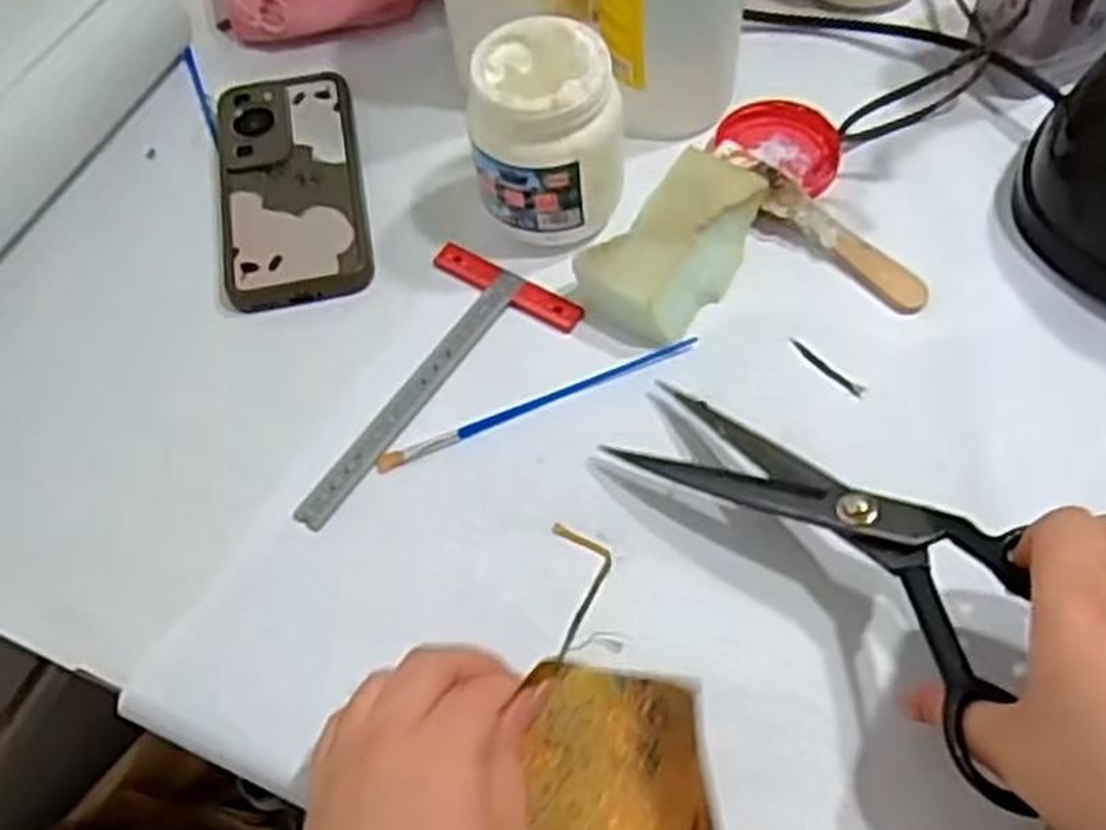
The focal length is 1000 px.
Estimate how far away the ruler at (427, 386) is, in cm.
49.6
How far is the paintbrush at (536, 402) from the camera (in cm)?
48.8
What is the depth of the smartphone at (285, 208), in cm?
56.2
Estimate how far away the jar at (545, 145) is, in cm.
50.9
